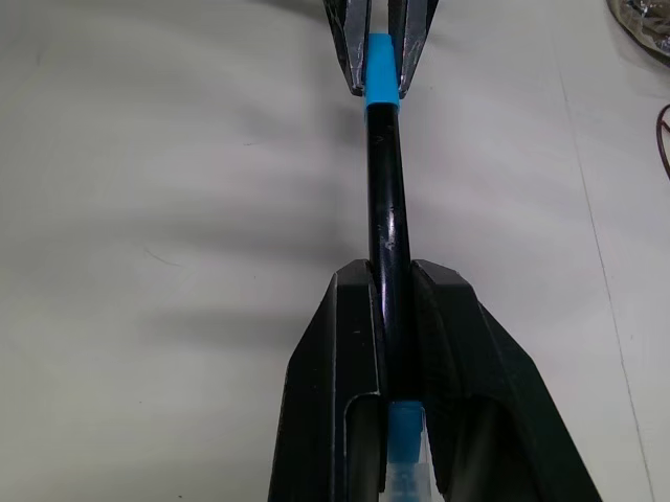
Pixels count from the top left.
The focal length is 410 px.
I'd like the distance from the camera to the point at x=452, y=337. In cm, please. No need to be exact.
Depth: 7 centimetres.
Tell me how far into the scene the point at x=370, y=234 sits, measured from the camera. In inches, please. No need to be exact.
4 inches.
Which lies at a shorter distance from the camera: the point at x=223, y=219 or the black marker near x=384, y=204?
The black marker near x=384, y=204 is the nearer one.
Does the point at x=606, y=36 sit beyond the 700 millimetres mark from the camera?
Nope.
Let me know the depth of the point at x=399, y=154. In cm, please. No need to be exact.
About 11 centimetres.
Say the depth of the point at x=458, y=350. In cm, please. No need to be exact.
6 centimetres or so.
